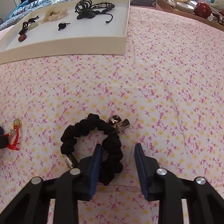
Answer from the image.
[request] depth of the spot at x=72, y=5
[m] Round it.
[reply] 0.29 metres.
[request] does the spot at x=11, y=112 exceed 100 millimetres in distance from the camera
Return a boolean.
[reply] True
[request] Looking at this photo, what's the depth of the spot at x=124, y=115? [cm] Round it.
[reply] 14 centimetres.
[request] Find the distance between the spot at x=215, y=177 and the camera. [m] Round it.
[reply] 0.10 metres.
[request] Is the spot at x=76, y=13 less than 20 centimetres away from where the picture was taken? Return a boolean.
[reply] False
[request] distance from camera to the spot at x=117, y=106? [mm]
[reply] 150 millimetres.
